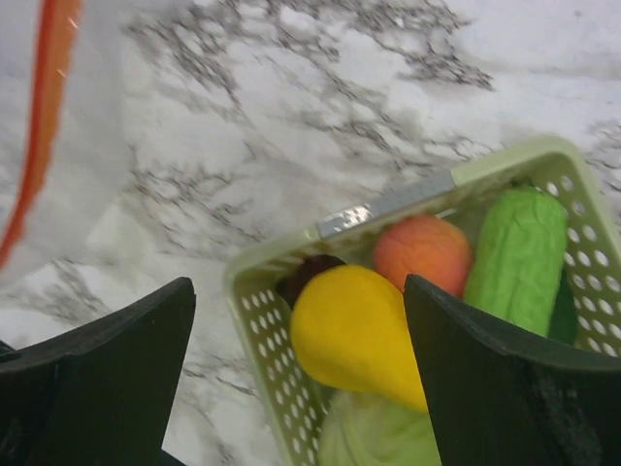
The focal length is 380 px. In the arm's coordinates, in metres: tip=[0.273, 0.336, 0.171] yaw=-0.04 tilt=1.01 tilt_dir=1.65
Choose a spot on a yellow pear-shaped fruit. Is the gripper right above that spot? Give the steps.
Yellow pear-shaped fruit: at (350, 335)
Spot straight below the gripper: (322, 284)
Offset right in the picture ≈ 0.015 m
Offset up in the picture ≈ -0.025 m
Picture right, in the arm's axes = (cos(yaw), sin(yaw)) = (cos(-0.04), sin(-0.04)) = (0.999, -0.040)
Picture up, in the arm's axes = (-sin(yaw), cos(yaw)) = (0.040, 0.999)
Move = offset right · picture right + offset up · picture up = 0.015 · (0.999, -0.040) + (-0.025) · (0.040, 0.999) = (0.014, -0.026) m
New position = tip + move = (0.273, 0.336) + (0.014, -0.026) = (0.287, 0.310) m
Distance to move = √(0.014² + (-0.026)²) = 0.030 m
Lined up (within 0.02 m)? 0.030 ≥ 0.02, so no
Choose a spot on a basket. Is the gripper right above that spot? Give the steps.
Basket: at (546, 162)
Spot straight below the gripper: (322, 284)
Offset right in the picture ≈ 0.125 m
Offset up in the picture ≈ 0.066 m
Picture right, in the arm's axes = (cos(yaw), sin(yaw)) = (cos(-0.04), sin(-0.04)) = (0.999, -0.040)
Picture up, in the arm's axes = (-sin(yaw), cos(yaw)) = (0.040, 0.999)
Move = offset right · picture right + offset up · picture up = 0.125 · (0.999, -0.040) + 0.066 · (0.040, 0.999) = (0.128, 0.061) m
New position = tip + move = (0.273, 0.336) + (0.128, 0.061) = (0.401, 0.397) m
Distance to move = √(0.128² + 0.061²) = 0.142 m
Lined up (within 0.02 m)? 0.142 ≥ 0.02, so no
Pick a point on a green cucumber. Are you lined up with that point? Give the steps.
Green cucumber: at (514, 279)
Spot straight below the gripper: (322, 284)
Offset right in the picture ≈ 0.098 m
Offset up in the picture ≈ 0.001 m
Picture right, in the arm's axes = (cos(yaw), sin(yaw)) = (cos(-0.04), sin(-0.04)) = (0.999, -0.040)
Picture up, in the arm's axes = (-sin(yaw), cos(yaw)) = (0.040, 0.999)
Move = offset right · picture right + offset up · picture up = 0.098 · (0.999, -0.040) + 0.001 · (0.040, 0.999) = (0.098, -0.003) m
New position = tip + move = (0.273, 0.336) + (0.098, -0.003) = (0.371, 0.333) m
Distance to move = √(0.098² + (-0.003)²) = 0.098 m
Lined up (within 0.02 m)? 0.098 ≥ 0.02, so no
